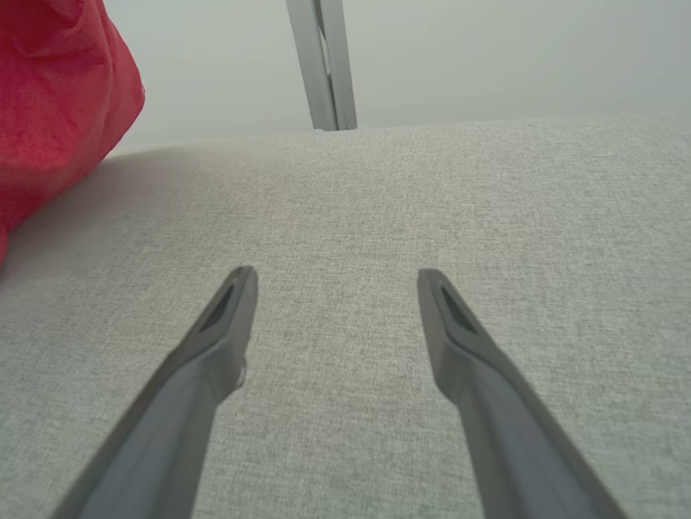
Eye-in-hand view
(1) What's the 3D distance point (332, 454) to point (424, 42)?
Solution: 56.4 cm
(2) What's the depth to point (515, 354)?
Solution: 16.0 cm
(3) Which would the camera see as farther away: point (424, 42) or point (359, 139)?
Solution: Point (424, 42)
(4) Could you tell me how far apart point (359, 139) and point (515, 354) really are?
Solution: 22.8 cm
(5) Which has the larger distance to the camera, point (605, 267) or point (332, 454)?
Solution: Point (605, 267)
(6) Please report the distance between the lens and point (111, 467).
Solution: 5.6 cm
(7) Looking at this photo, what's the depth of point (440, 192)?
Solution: 24.8 cm
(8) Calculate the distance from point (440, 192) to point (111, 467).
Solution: 22.4 cm
